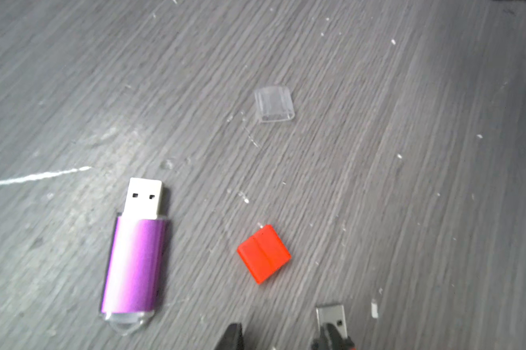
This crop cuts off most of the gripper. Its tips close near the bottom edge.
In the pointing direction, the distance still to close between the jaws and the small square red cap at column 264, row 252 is 22 millimeters.
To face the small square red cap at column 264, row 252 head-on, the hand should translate 10 millimeters left and 16 millimeters up.
